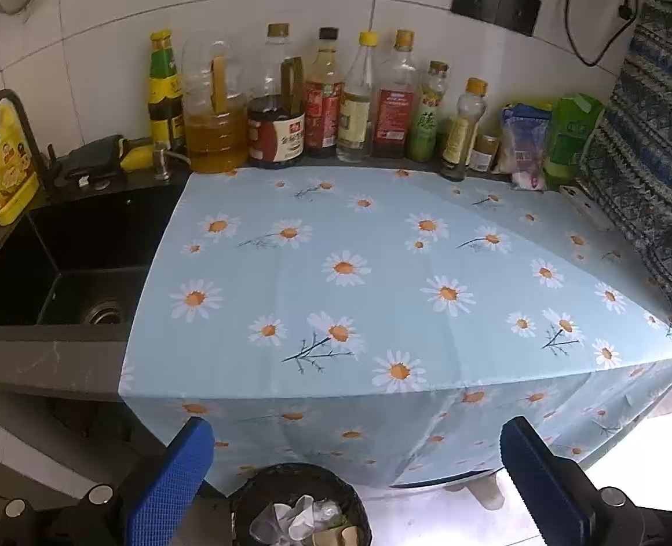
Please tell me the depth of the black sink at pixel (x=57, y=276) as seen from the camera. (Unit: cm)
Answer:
The black sink at pixel (x=57, y=276) appears at a camera distance of 65.1 cm.
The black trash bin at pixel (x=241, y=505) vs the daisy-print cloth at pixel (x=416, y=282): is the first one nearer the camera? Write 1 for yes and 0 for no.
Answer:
0
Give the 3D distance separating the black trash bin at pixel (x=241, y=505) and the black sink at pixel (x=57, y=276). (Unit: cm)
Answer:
The actual distance between the black trash bin at pixel (x=241, y=505) and the black sink at pixel (x=57, y=276) is close to 64.8 cm.
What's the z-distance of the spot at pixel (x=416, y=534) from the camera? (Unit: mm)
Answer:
From the viewpoint of this photo, the spot at pixel (x=416, y=534) is 895 mm away.
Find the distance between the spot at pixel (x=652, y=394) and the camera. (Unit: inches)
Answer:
The distance from the camera to the spot at pixel (x=652, y=394) is 17.6 in.
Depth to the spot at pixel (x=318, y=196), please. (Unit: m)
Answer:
Relative to the camera, the spot at pixel (x=318, y=196) sits at a depth of 0.560 m.
